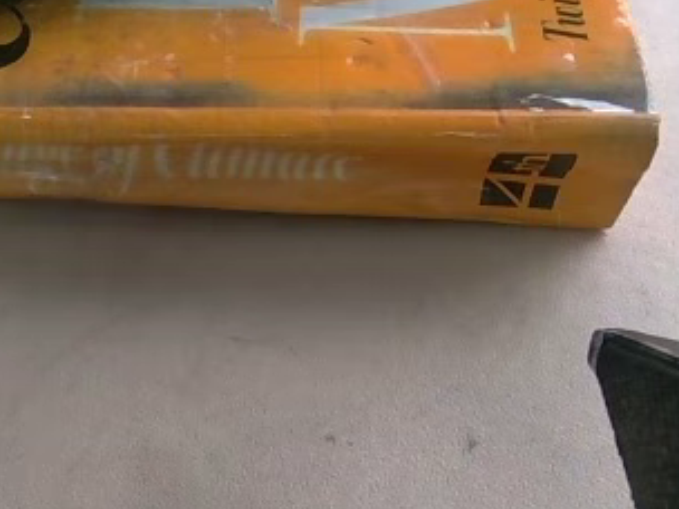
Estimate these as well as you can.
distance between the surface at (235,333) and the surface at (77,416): 3.0 centimeters
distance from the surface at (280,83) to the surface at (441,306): 4.8 centimeters
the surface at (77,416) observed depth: 13.9 centimeters
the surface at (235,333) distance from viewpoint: 15.2 centimeters
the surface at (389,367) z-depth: 15.0 centimeters
